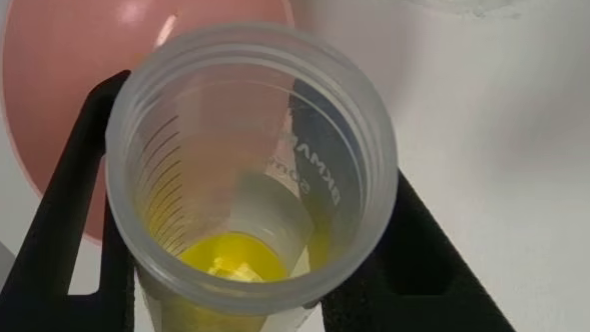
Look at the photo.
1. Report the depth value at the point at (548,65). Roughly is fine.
approximately 0.27 metres
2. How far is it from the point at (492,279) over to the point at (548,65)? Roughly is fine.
approximately 0.09 metres
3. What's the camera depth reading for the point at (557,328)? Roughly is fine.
approximately 0.28 metres
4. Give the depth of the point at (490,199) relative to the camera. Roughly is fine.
approximately 0.29 metres
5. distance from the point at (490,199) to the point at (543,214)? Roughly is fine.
approximately 0.02 metres
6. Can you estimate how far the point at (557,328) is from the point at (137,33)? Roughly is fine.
approximately 0.22 metres
